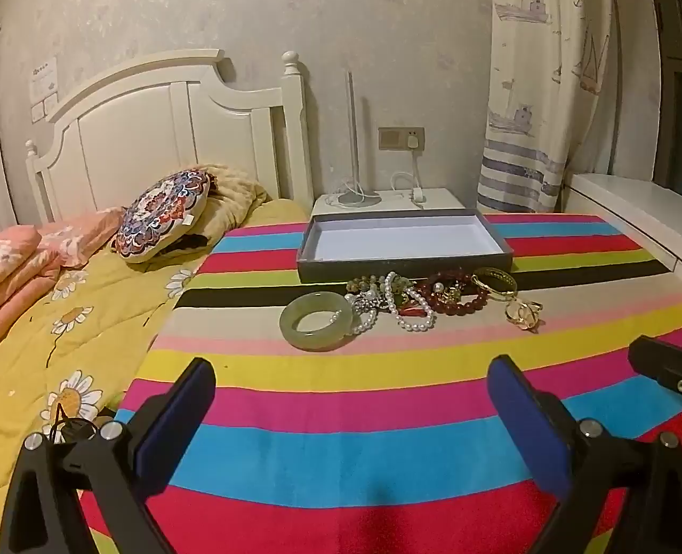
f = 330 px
**Question:** What's the distance from my viewpoint to the striped counter at 353,386?
1: 17.0 cm
2: 28.0 cm
**Answer:** 2

**Question:** Looking at this photo, would you say the spot at 490,336 is nearer to the camera than the spot at 278,423?
1: Yes
2: No
**Answer:** 2

**Question:** The spot at 163,181 — depth?
1: 51.4 cm
2: 96.6 cm
**Answer:** 2

**Question:** Which is farther out, the spot at 467,323 or the spot at 91,150?
1: the spot at 467,323
2: the spot at 91,150
**Answer:** 2

**Question:** distance from camera to the spot at 322,159?
1: 185.1 cm
2: 118.0 cm
**Answer:** 2

